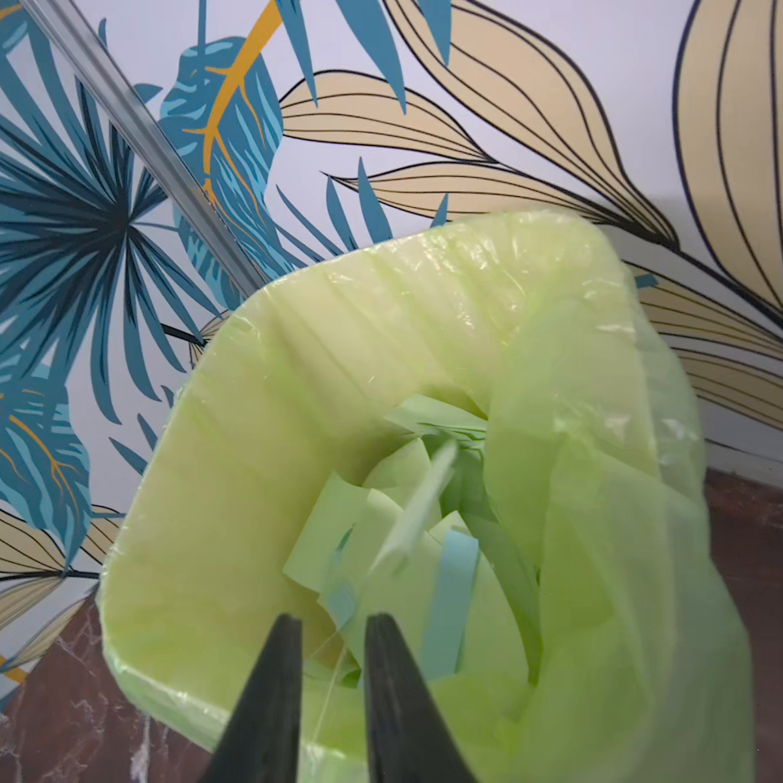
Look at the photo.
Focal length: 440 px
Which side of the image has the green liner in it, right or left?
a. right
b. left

a. right

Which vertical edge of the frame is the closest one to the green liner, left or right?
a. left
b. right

b. right

